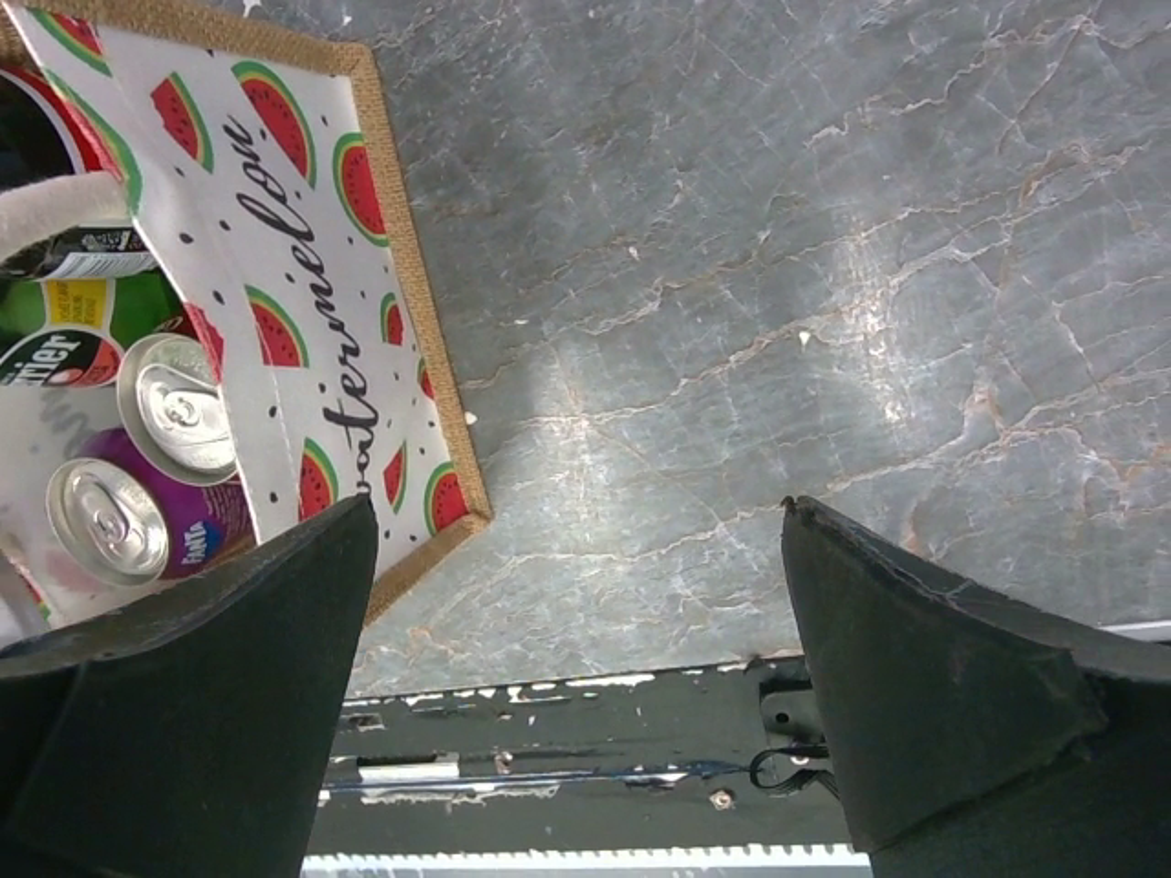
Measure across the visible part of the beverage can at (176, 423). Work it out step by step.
True size ≈ 5.2 cm
Edges: (147, 336), (197, 484)
Size in pixels = √((197 − 147)² + (484 − 336)²) = 156 px
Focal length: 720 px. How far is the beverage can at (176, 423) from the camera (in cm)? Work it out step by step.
Depth = focal length × true size ÷ size in pixels = 720 × 5.2 ÷ 156 = 24.0 cm
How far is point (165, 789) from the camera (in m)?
0.074
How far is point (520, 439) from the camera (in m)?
0.341
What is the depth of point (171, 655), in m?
0.075
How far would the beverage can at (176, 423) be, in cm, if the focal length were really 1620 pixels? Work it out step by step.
Depth = focal length × true size ÷ size in pixels = 1620 × 5.2 ÷ 156 = 54.0 cm
